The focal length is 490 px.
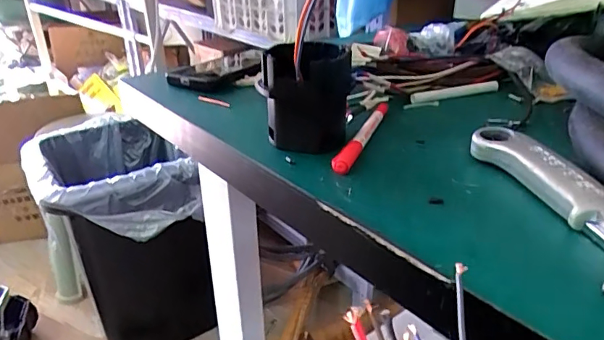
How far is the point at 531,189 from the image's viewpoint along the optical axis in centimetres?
32.1

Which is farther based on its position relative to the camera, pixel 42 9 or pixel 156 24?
pixel 42 9

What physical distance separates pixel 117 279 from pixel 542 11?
0.892m

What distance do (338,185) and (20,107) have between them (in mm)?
1424

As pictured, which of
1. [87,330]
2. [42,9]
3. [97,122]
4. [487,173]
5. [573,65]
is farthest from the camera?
[42,9]

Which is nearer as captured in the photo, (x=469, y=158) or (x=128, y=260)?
(x=469, y=158)

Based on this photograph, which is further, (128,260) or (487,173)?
(128,260)

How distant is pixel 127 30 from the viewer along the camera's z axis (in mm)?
1834

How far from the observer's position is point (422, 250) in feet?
0.874

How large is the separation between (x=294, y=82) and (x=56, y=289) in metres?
1.355

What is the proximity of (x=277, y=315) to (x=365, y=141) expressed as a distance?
1.103 metres

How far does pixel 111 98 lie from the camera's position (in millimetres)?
2428

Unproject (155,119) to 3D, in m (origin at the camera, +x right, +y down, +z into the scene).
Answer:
(-0.153, -0.053, 0.510)

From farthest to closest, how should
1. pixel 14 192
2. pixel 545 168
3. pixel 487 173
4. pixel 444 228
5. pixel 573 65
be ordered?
pixel 14 192 → pixel 573 65 → pixel 487 173 → pixel 545 168 → pixel 444 228

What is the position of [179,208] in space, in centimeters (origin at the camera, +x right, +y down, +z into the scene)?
(-23.8, 7.6, 95.3)

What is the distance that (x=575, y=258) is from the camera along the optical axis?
0.880 feet

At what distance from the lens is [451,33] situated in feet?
1.911

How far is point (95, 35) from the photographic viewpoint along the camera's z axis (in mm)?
2606

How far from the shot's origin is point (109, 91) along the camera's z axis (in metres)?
2.466

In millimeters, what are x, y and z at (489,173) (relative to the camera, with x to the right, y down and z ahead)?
(137, 2, 355)

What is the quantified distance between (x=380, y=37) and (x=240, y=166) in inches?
10.05

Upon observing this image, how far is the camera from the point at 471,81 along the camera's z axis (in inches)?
20.43

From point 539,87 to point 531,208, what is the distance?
243 millimetres
